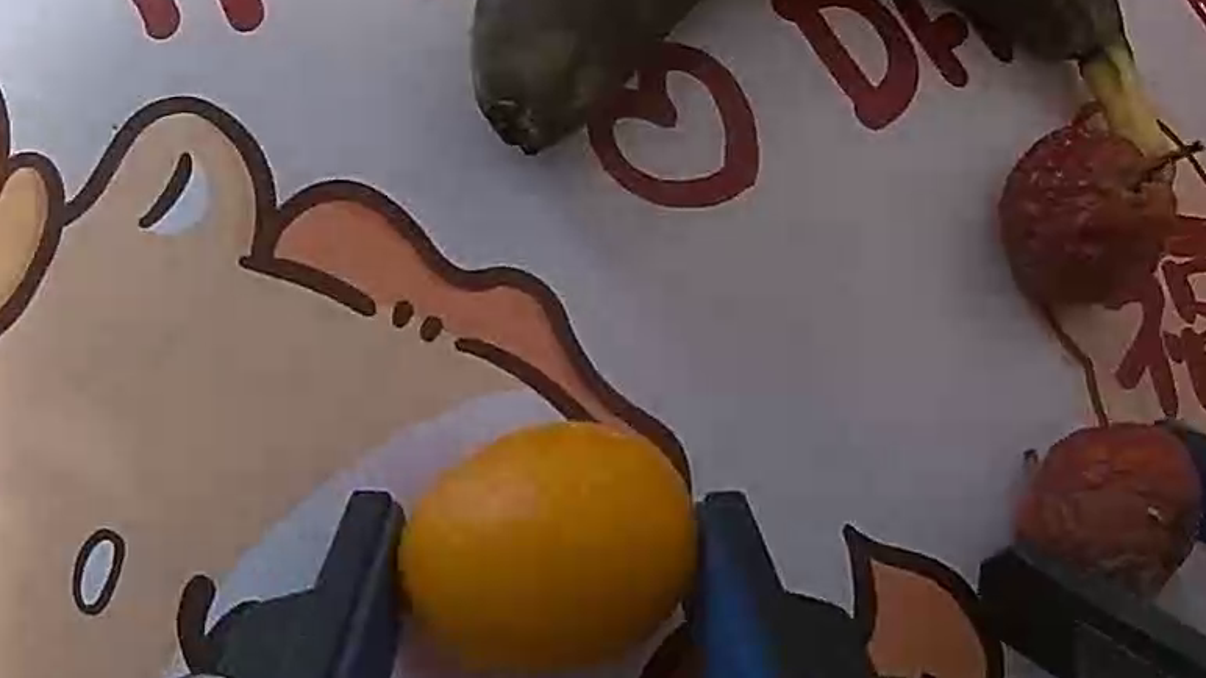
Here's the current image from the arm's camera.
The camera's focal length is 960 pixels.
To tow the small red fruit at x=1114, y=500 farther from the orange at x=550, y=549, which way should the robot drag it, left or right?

Right.

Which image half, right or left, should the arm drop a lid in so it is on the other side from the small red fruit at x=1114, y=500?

Left.

